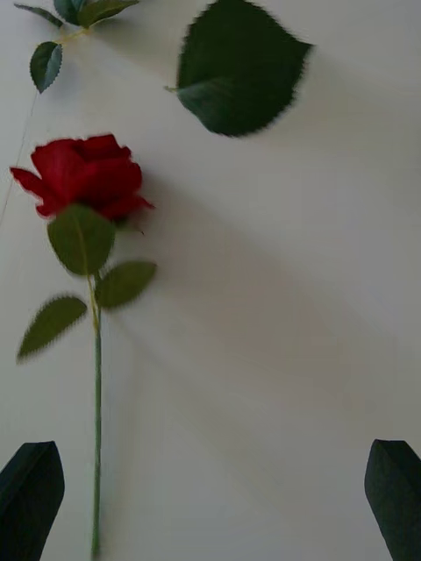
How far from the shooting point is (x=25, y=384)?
0.979 ft

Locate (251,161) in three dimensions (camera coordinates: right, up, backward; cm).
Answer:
(3.5, 9.3, -26.7)

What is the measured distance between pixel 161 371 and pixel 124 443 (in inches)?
2.70

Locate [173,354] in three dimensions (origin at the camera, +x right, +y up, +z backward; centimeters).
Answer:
(-2.6, -5.8, -27.4)

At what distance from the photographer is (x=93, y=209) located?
23.7 cm

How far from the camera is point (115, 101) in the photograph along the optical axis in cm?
29.1

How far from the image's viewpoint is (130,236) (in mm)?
284

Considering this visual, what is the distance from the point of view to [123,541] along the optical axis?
10.88 inches

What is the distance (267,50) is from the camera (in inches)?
9.87

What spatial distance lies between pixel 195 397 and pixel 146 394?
0.04 meters

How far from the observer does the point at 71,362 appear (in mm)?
291

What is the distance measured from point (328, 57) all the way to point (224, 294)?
7.74 inches

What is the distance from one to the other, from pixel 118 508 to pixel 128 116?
32.5 cm

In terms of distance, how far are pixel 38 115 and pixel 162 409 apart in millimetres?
278

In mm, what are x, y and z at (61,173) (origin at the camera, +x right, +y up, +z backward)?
(-95, 71, -226)

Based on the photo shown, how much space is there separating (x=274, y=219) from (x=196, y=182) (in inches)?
2.71

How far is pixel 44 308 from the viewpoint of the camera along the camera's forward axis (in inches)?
9.44

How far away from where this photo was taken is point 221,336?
0.27 meters
